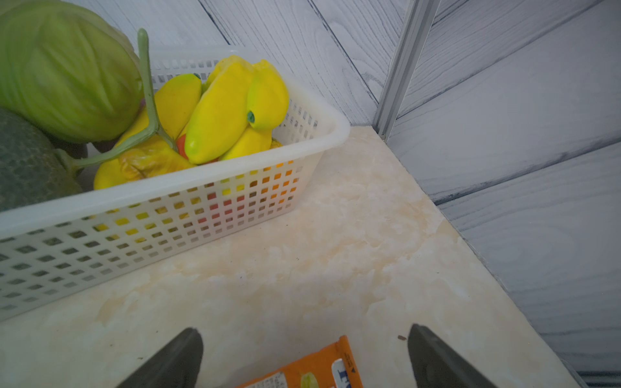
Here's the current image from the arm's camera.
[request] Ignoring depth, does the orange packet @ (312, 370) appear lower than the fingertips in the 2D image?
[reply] yes
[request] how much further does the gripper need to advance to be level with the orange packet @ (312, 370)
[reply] 14 millimetres
